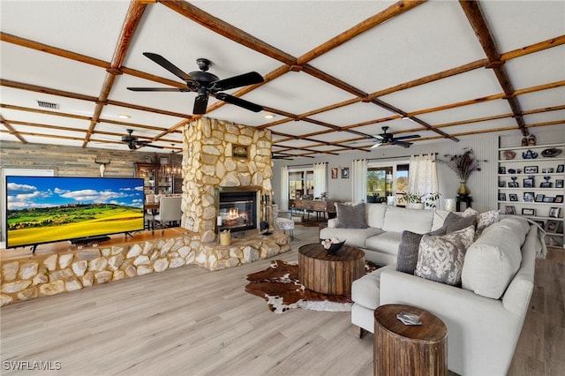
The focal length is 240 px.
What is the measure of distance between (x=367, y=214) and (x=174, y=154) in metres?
7.41

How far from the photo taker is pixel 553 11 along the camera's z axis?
5.32 feet

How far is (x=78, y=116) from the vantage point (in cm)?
405

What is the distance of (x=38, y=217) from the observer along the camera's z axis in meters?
2.92

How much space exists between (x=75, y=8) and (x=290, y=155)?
781 cm

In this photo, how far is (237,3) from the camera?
5.12 ft

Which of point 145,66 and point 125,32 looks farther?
point 145,66

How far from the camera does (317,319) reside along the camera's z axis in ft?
7.88

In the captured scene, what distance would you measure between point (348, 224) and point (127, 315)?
140 inches

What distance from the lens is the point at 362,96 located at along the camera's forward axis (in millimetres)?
3105

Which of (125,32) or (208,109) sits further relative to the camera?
(208,109)

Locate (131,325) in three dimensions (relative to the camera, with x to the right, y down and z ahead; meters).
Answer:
(-1.43, 1.30, 2.30)

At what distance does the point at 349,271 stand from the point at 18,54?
3798 mm

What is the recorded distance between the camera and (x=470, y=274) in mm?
1612

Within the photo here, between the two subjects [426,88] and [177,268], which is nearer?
[426,88]

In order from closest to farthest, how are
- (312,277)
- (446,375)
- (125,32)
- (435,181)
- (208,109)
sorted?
(446,375), (125,32), (312,277), (208,109), (435,181)

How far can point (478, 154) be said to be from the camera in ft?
19.7

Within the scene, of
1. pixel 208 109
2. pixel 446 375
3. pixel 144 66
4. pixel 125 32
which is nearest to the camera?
pixel 446 375

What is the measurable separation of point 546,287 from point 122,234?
607 centimetres

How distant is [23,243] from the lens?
9.29 ft

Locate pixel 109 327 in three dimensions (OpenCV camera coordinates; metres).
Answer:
(-1.61, 1.30, 2.27)

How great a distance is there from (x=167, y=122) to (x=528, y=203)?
7812mm

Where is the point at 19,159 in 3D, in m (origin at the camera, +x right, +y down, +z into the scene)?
(-7.02, -0.77, 6.50)
